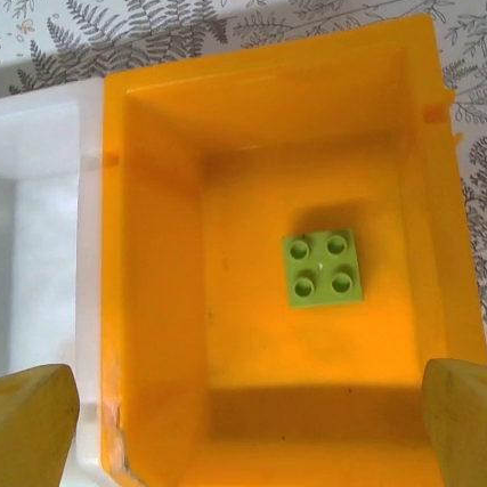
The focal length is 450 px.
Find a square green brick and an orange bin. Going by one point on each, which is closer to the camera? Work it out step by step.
Square green brick: pixel (324, 267), depth ≈ 19.2 cm
Orange bin: pixel (151, 281), depth ≈ 17.0 cm
Comparison: 17.0 < 19.2
Closer: orange bin
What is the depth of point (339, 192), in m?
0.215
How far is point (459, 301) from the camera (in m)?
0.127
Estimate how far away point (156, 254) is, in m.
0.176
